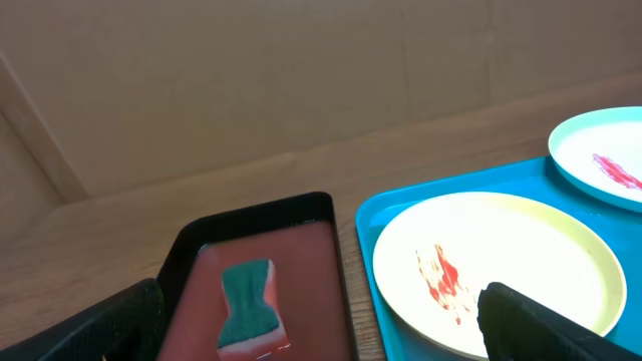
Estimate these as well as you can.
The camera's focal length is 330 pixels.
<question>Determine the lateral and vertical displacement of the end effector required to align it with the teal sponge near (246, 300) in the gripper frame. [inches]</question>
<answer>left by 2.7 and down by 6.0</answer>
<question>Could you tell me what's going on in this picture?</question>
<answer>Two dark gripper fingers reach over a wooden surface holding a dark-rimmed tray with a sponge in it and a blue tray with red-stained plates.</answer>
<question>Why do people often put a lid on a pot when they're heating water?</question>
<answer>A lid traps the heat, so the water boils sooner.</answer>
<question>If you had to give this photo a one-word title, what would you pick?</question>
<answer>Dishwashing</answer>
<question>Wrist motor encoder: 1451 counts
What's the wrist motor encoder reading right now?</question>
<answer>1451 counts</answer>
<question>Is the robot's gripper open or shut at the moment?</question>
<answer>The gripper is open.</answer>
